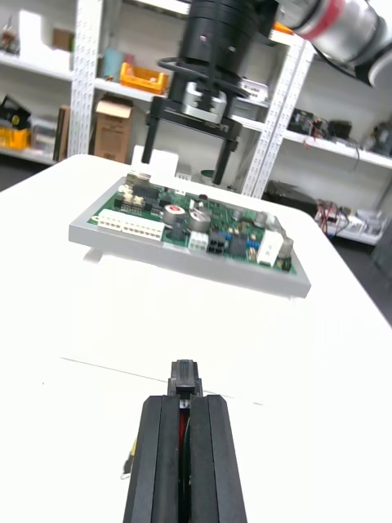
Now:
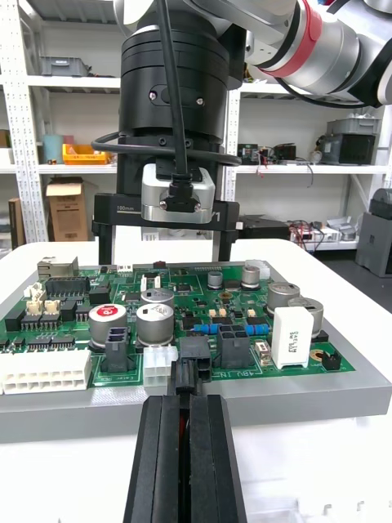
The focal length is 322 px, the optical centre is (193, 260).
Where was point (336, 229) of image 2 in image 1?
[362, 220]
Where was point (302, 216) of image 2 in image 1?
[335, 199]
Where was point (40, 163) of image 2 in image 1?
[97, 76]
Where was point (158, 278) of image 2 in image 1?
[201, 203]
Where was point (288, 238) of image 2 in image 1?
[313, 215]
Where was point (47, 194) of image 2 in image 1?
[97, 109]
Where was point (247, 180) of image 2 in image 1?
[292, 148]
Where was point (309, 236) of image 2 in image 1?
[334, 220]
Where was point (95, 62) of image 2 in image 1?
out of view
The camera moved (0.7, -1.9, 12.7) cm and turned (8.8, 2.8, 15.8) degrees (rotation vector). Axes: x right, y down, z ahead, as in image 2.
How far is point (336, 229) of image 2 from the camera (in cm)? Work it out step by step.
Match in image 1: (362, 220)
Lens distortion: small
Corrected for the turn = (362, 220) rotated by (-8.8, -2.8, -15.8) degrees = (330, 229)
Shift in x = 330 - 336 = -6 px, too small to triangulate
Estimated depth ≈ 270.9 cm
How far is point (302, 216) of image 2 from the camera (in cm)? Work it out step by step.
Match in image 1: (335, 199)
Lens distortion: small
Corrected for the turn = (335, 199) rotated by (-8.8, -2.8, -15.8) degrees = (299, 217)
Shift in x = 299 - 302 = -3 px, too small to triangulate
Estimated depth ≈ 290.7 cm
